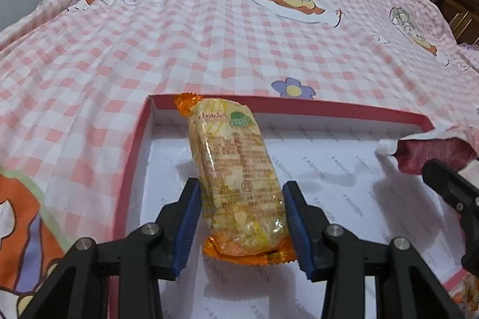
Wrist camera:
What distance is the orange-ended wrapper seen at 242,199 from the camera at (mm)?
100 mm
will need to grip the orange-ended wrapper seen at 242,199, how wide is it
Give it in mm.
37 mm
